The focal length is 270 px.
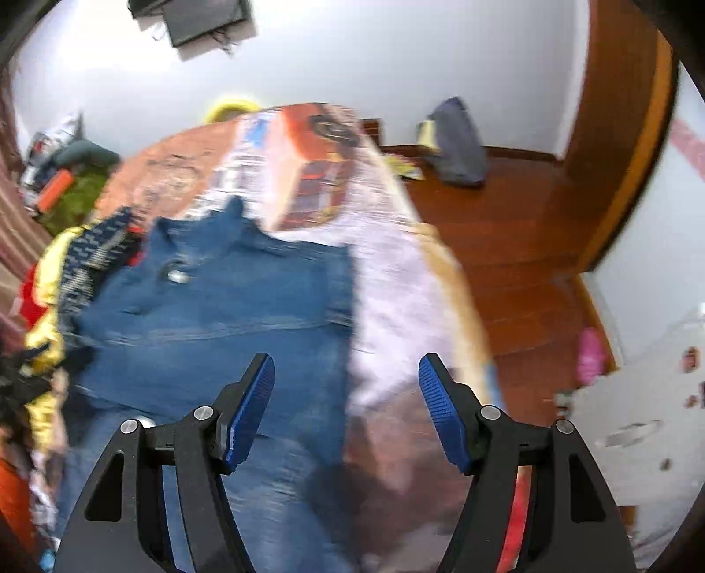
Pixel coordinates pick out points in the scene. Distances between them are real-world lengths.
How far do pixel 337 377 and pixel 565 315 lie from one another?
102.8cm

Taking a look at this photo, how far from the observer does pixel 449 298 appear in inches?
12.37

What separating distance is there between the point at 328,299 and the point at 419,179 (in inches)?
49.19

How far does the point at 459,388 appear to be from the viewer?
0.085 m

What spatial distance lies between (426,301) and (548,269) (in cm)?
99.8

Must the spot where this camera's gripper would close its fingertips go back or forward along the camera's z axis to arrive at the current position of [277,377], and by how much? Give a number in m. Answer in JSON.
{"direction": "forward", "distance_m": 0.098}

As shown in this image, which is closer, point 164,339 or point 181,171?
point 164,339

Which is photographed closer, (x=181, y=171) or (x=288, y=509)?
(x=288, y=509)

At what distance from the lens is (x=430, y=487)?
0.593 feet

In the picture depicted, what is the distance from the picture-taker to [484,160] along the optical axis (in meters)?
1.184

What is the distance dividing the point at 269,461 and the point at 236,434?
16.4cm

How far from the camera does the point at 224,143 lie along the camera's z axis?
23.36 inches

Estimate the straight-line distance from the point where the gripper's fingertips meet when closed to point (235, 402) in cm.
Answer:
6.3

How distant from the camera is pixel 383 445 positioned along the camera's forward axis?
0.205m

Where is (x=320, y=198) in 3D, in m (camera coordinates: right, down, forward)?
(-0.043, -0.171, 0.476)

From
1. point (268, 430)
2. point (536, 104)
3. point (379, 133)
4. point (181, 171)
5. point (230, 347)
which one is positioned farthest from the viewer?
point (536, 104)

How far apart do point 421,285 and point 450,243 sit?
82.1cm

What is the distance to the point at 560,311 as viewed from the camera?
0.799 meters

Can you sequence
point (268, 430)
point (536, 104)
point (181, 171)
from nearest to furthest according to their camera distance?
point (268, 430)
point (181, 171)
point (536, 104)

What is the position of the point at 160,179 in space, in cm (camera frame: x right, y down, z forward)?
(-48.1, -29.5, 54.7)

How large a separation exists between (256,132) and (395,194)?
366 mm

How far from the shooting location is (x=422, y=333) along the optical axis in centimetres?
27.2

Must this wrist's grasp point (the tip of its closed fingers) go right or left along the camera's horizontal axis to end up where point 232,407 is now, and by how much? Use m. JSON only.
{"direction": "left", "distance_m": 0.036}

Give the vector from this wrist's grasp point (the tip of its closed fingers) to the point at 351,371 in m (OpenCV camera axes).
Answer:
(0.006, 0.037, 0.115)

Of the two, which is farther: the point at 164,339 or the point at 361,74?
the point at 361,74

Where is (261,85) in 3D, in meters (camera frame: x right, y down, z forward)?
(-0.414, -1.047, 1.034)

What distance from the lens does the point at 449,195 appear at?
3.960 ft
